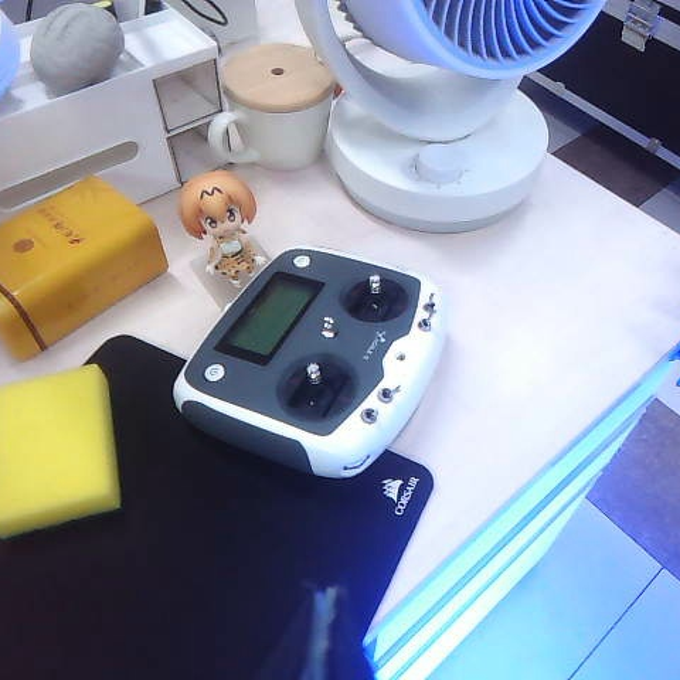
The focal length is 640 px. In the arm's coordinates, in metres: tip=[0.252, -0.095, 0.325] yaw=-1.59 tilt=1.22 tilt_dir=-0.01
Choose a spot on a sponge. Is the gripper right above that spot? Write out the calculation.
Sponge: at (50, 448)
Going straight down, the gripper lands: below the picture
Error right in the picture ≈ -0.204 m
Error up in the picture ≈ 0.176 m
Picture right, in the arm's axes = (cos(yaw), sin(yaw)) = (cos(-1.59), sin(-1.59)) = (-0.019, -1.000)
Picture up, in the arm's axes = (-sin(yaw), cos(yaw)) = (1.000, -0.019)
Move = error right × picture right + error up × picture up = -0.204 × (-0.019, -1.000) + 0.176 × (1.000, -0.019) = (0.180, 0.201) m
Target = tip + move = (0.252, -0.095) + (0.180, 0.201) = (0.432, 0.106) m
Distance to move = √(0.180² + 0.201²) = 0.270 m
Lined up (within 0.02 m)? 0.270 ≥ 0.02, so no
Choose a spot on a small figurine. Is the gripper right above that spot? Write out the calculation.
Small figurine: at (221, 225)
Going straight down, the gripper lands: below the picture
Error right in the picture ≈ -0.122 m
Error up in the picture ≈ 0.345 m
Picture right, in the arm's axes = (cos(yaw), sin(yaw)) = (cos(-1.59), sin(-1.59)) = (-0.019, -1.000)
Picture up, in the arm's axes = (-sin(yaw), cos(yaw)) = (1.000, -0.019)
Move = error right × picture right + error up × picture up = -0.122 × (-0.019, -1.000) + 0.345 × (1.000, -0.019) = (0.347, 0.115) m
Target = tip + move = (0.252, -0.095) + (0.347, 0.115) = (0.599, 0.020) m
Distance to move = √(0.347² + 0.115²) = 0.366 m
Lined up (within 0.02 m)? 0.366 ≥ 0.02, so no
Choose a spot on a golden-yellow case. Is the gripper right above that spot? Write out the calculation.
Golden-yellow case: at (55, 264)
Going straight down, the gripper lands: below the picture
Error right in the picture ≈ -0.235 m
Error up in the picture ≈ 0.308 m
Picture right, in the arm's axes = (cos(yaw), sin(yaw)) = (cos(-1.59), sin(-1.59)) = (-0.019, -1.000)
Picture up, in the arm's axes = (-sin(yaw), cos(yaw)) = (1.000, -0.019)
Move = error right × picture right + error up × picture up = -0.235 × (-0.019, -1.000) + 0.308 × (1.000, -0.019) = (0.312, 0.229) m
Target = tip + move = (0.252, -0.095) + (0.312, 0.229) = (0.564, 0.134) m
Distance to move = √(0.312² + 0.229²) = 0.387 m
Lined up (within 0.02 m)? 0.387 ≥ 0.02, so no
